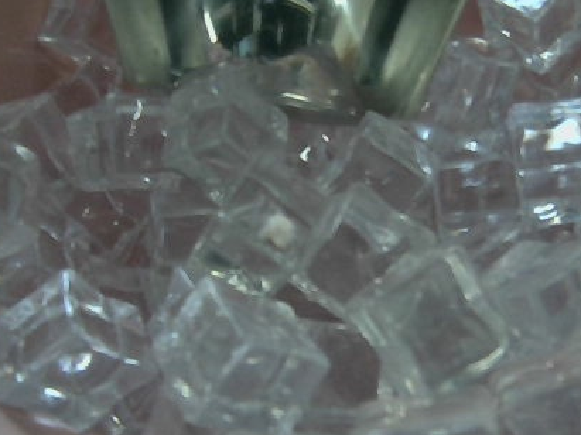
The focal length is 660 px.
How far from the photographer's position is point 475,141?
17.2 centimetres

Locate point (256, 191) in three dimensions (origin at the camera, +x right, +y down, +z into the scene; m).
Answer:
(-0.008, -0.006, 0.155)

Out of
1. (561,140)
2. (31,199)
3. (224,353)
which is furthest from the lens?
(561,140)

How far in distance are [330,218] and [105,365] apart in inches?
2.20

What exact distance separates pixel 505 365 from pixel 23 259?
10.4 cm

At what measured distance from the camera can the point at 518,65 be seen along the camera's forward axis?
18.2 cm

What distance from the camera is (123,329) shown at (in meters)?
0.138

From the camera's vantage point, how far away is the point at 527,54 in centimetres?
18.5

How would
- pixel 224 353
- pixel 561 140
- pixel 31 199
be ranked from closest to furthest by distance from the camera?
pixel 224 353, pixel 31 199, pixel 561 140

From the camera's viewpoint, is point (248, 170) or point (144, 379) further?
point (248, 170)

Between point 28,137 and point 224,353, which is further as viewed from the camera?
point 28,137

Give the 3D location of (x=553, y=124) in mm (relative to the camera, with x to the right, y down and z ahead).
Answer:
(70, -25, 172)

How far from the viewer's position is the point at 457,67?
7.27 inches

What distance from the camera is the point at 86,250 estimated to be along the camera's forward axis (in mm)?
165

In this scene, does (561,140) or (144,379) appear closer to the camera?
(144,379)

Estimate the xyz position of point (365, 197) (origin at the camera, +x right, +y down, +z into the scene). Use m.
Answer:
(0.017, -0.005, 0.152)

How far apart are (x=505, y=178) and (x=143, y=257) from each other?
95 mm

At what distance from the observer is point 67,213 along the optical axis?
0.163 metres

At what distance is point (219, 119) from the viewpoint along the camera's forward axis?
15.6cm

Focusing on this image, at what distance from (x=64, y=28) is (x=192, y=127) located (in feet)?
0.182

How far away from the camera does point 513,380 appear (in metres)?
0.117

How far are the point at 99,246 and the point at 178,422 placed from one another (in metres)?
0.059

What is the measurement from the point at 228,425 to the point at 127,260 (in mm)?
63
